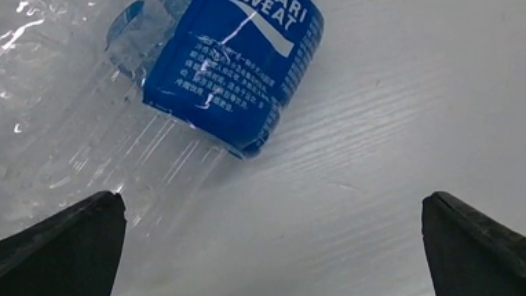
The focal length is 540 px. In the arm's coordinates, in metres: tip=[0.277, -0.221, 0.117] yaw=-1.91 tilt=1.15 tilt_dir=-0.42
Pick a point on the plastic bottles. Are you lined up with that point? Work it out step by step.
Plastic bottles: pixel (222, 67)
Where the gripper would land if lowered vertically: (242, 232)
Error right in the image ≈ -0.013 m
Error up in the image ≈ 0.053 m
Image right, in the arm's axes = (cos(yaw), sin(yaw)) = (cos(-1.91), sin(-1.91)) = (-0.333, -0.943)
Image up, in the arm's axes = (-sin(yaw), cos(yaw)) = (0.943, -0.333)
Move = error right * image right + error up * image up = -0.013 * (-0.333, -0.943) + 0.053 * (0.943, -0.333) = (0.054, -0.005) m
Goal = tip + move = (0.277, -0.221) + (0.054, -0.005) = (0.331, -0.226) m
Length of the move = sqrt(0.054^2 + (-0.005)^2) = 0.054 m
Lined up (within 0.02 m)? 0.054 >= 0.02, so no
